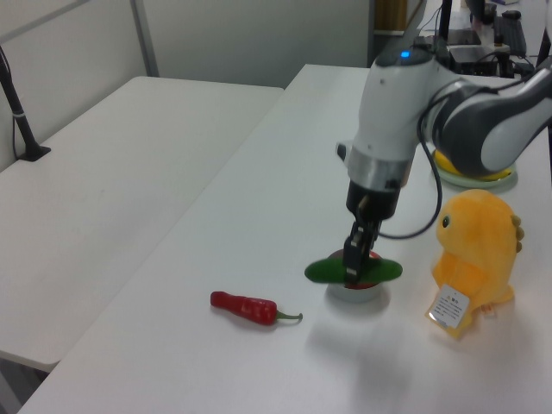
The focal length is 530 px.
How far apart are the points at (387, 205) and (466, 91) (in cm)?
18.5
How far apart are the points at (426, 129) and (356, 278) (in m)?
0.26
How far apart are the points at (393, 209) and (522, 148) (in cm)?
19.2
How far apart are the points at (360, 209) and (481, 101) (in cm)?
21.7
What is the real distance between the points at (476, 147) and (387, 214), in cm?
17.3
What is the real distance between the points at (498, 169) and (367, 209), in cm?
18.3
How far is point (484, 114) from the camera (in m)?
0.62
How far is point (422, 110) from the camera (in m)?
0.68
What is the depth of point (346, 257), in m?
0.78
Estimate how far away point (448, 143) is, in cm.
66.0
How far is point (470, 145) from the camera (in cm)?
63.6
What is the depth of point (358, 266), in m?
0.79
